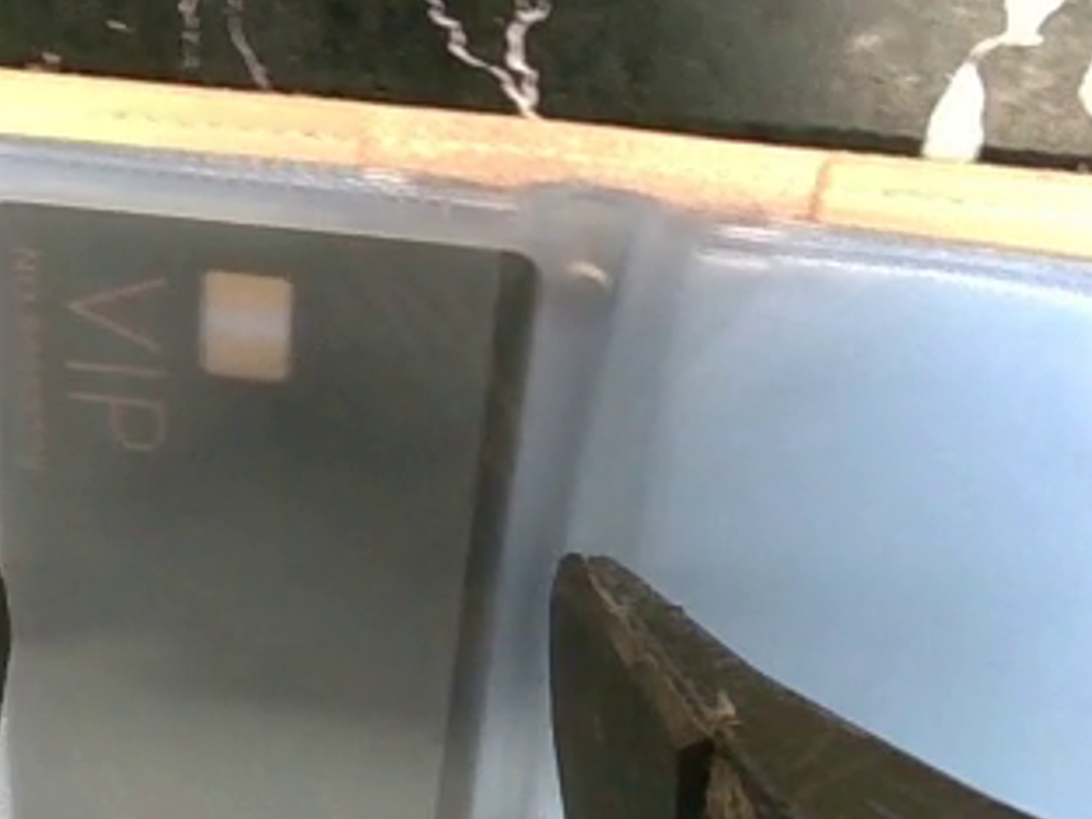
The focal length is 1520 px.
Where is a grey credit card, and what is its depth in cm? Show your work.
Pixel: (253, 376)
Opposite edges: (2, 535), (489, 588)
Apparent span = √((489 - 2)² + (588 - 535)²) = 490 px
Physical span ≈ 5.4 cm
Distance = focal length × physical span / apparent span = 1520 × 5.4 / 490 = 16.8 cm
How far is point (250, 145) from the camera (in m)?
0.15
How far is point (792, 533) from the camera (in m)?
0.15
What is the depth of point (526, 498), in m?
0.16
